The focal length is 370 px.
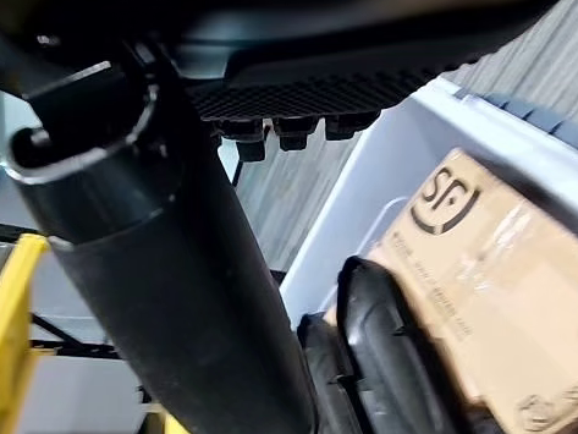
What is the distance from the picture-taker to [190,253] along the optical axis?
62mm

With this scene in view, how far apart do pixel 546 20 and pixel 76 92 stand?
1.07 metres

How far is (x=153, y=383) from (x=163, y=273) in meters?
0.03

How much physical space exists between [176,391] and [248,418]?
1.8 cm

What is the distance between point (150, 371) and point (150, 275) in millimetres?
23

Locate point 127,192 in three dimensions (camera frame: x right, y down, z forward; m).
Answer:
(-0.025, -0.004, 0.055)

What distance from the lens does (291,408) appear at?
8.2 cm

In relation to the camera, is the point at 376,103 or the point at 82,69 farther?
the point at 376,103

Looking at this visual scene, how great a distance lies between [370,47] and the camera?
59 millimetres

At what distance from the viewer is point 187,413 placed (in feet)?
0.24

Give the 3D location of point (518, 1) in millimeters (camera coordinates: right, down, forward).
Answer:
(30, -28, 54)

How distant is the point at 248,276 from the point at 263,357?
0.059 ft

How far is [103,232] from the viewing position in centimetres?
5.6

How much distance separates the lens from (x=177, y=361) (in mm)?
68

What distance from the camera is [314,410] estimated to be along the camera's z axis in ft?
0.30

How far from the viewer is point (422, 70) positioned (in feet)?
0.21

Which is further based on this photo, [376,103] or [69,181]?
[376,103]

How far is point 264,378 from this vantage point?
0.07 metres

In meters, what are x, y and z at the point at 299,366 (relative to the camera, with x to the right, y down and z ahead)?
(0.002, 0.035, 0.085)

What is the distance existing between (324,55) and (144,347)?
5.9cm
